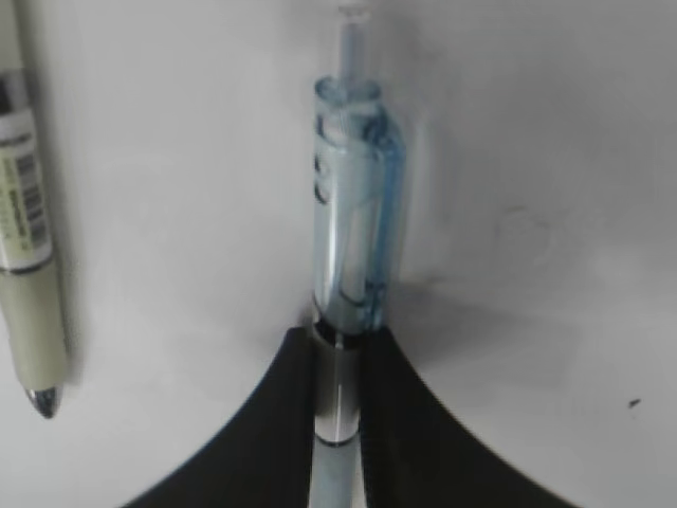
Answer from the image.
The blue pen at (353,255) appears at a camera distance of 10.0 cm.
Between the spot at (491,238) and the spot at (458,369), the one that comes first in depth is the spot at (491,238).
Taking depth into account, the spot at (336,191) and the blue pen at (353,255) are 1.4 cm apart.
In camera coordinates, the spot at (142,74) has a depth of 9.1 cm.
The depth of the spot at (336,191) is 9.5 cm.
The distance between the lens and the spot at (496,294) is 10.7 cm.
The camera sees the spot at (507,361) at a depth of 11.7 cm.
